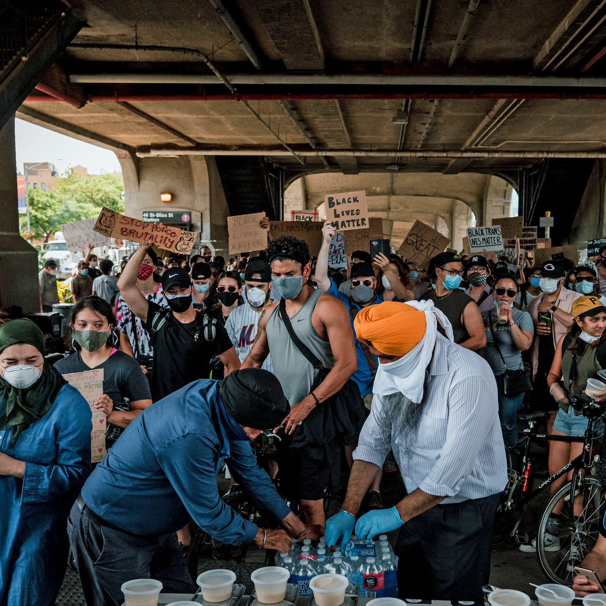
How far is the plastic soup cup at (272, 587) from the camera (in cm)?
241.6
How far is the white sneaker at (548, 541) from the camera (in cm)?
507.0
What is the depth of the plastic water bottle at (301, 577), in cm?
311.1
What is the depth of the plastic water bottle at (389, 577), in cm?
314.5
